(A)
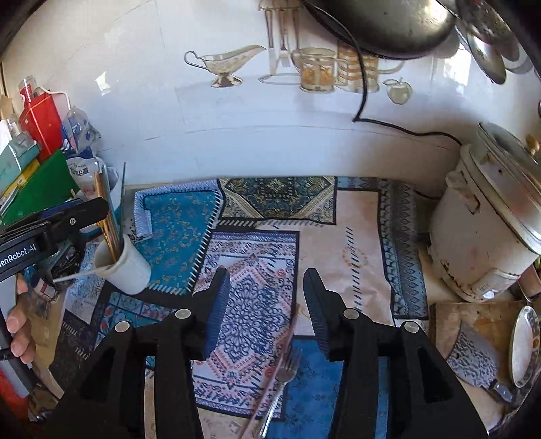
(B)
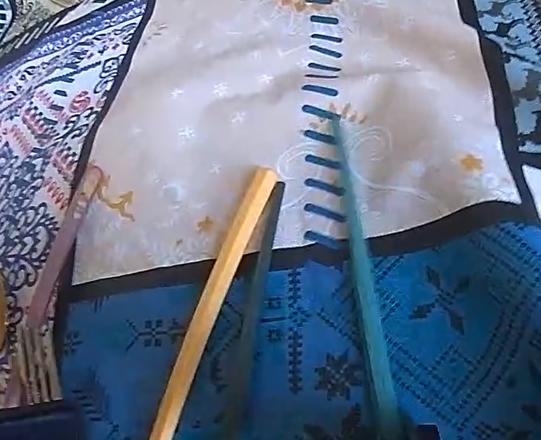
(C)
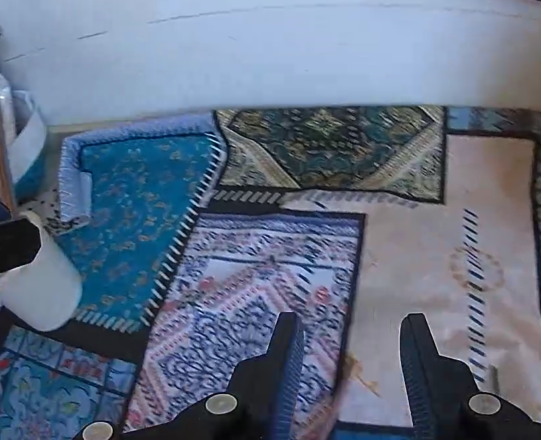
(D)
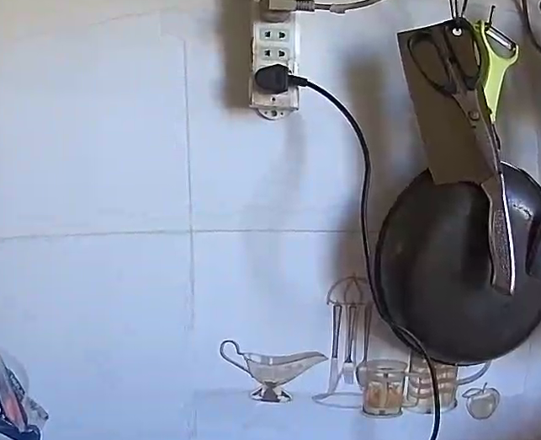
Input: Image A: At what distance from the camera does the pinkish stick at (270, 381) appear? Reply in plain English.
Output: The pinkish stick at (270, 381) sits 0.230m from the camera.
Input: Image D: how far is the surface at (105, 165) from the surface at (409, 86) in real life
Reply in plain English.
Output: The 3D distance between the surface at (409, 86) and the surface at (105, 165) comes to 0.379m.
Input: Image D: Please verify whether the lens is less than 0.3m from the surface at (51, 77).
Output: no
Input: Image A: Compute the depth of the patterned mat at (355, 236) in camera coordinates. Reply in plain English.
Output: The image puts the patterned mat at (355, 236) at a depth of 0.377m.
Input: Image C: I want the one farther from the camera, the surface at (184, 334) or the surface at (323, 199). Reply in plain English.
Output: Measured from the camera, the farther of the surface at (184, 334) and the surface at (323, 199) is the surface at (323, 199).
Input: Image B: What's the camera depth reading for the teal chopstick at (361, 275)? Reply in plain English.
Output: Relative to the camera, the teal chopstick at (361, 275) sits at a depth of 0.139m.
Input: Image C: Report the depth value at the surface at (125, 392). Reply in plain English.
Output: Looking through the camera, the surface at (125, 392) is about 0.316m away.
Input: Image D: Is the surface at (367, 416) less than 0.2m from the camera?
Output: no
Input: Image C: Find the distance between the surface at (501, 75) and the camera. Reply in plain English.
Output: Relative to the camera, the surface at (501, 75) sits at a depth of 0.314m.
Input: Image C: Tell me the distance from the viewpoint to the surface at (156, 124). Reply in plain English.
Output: The camera is separated from the surface at (156, 124) by 0.465m.
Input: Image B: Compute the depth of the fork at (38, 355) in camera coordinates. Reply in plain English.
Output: The fork at (38, 355) is at a depth of 0.169m.
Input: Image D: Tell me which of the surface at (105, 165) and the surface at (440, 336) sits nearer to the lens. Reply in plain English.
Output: Of the surface at (105, 165) and the surface at (440, 336), the lower depth value goes to the surface at (440, 336).
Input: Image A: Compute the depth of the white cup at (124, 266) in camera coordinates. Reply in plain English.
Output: In camera coordinates, the white cup at (124, 266) has a depth of 0.282m.
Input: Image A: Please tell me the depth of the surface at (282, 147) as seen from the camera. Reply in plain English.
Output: From the lens, the surface at (282, 147) is about 0.362m away.
